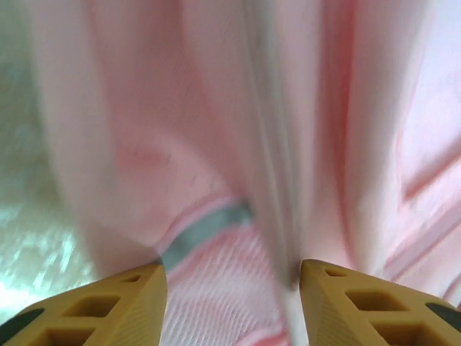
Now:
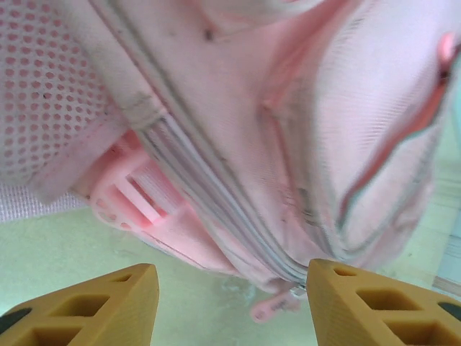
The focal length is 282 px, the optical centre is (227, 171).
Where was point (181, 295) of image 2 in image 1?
out of view
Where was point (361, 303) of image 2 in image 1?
on the gripper
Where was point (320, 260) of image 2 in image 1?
on the gripper
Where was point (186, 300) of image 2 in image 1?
out of view
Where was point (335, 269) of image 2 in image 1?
on the gripper
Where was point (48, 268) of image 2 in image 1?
out of view
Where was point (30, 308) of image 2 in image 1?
on the gripper
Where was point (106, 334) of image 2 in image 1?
on the gripper
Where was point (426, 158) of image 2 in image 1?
out of view
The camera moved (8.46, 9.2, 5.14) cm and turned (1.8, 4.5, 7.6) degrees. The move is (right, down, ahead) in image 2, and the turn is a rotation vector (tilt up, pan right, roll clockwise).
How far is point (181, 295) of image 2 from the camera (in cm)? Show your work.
In image 1: out of view, so can't triangulate
Estimated depth ≈ 17.9 cm
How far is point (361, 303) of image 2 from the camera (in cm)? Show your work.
In image 1: it moves with the camera, so can't triangulate
Estimated depth ≈ 6.4 cm
